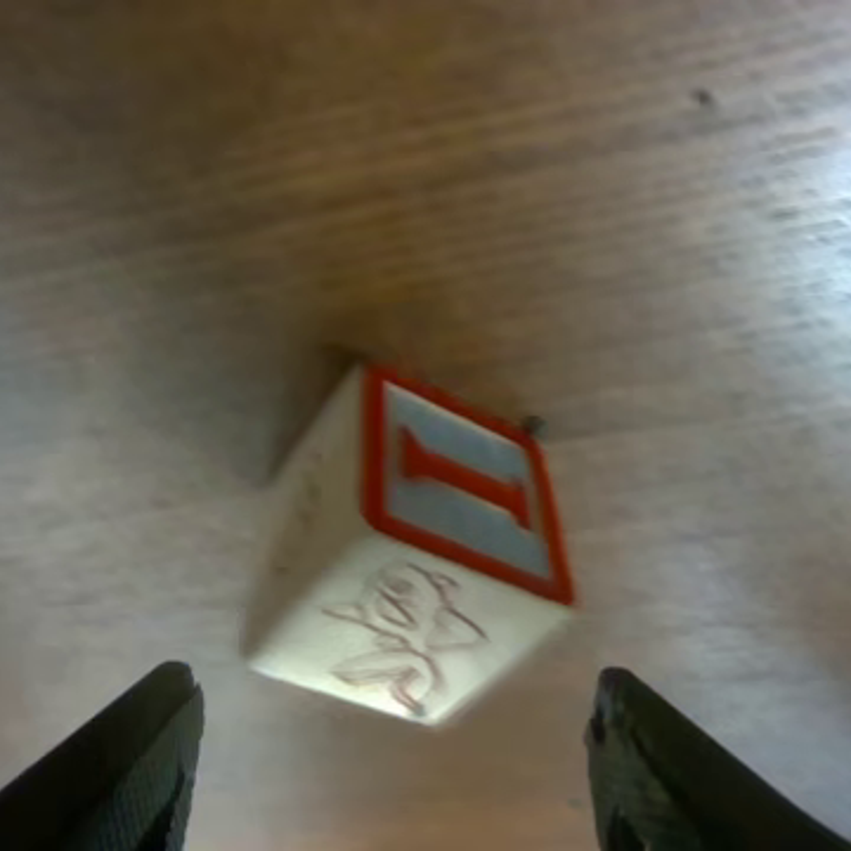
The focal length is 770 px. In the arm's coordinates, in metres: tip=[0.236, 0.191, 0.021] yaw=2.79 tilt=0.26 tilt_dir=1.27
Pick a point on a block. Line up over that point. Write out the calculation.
Block: pixel (414, 594)
Spot straight below the gripper: (388, 697)
Error right in the picture ≈ 0.003 m
Error up in the picture ≈ 0.019 m
Picture right, in the arm's axes = (cos(yaw), sin(yaw)) = (cos(2.79), sin(2.79)) = (-0.939, 0.344)
Picture up, in the arm's axes = (-sin(yaw), cos(yaw)) = (-0.344, -0.939)
Move = error right × picture right + error up × picture up = 0.003 × (-0.939, 0.344) + 0.019 × (-0.344, -0.939) = (-0.009, -0.017) m
New position = tip + move = (0.236, 0.191) + (-0.009, -0.017) = (0.227, 0.174) m
Distance to move = √((-0.009)² + (-0.017)²) = 0.019 m
Lined up before moving (within 0.02 m)? 0.019 < 0.02, so yes
